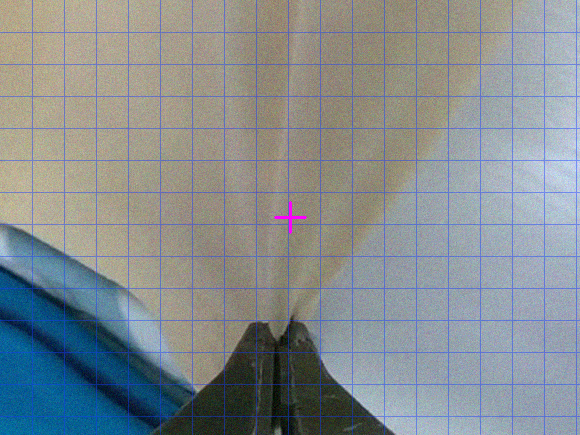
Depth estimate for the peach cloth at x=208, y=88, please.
Roughly 0.17m from the viewpoint.
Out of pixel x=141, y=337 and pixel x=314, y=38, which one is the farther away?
Pixel x=141, y=337, I'd say.
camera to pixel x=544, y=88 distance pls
Somewhere near 0.14m.
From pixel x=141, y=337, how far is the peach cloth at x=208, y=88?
Estimated: 0.09m.
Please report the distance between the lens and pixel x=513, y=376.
It's 0.19m away.
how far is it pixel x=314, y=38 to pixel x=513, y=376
Roughly 0.12m in a straight line.
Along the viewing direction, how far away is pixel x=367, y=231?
The depth is 0.18m.
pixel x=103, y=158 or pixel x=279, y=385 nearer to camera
Pixel x=279, y=385, I think.
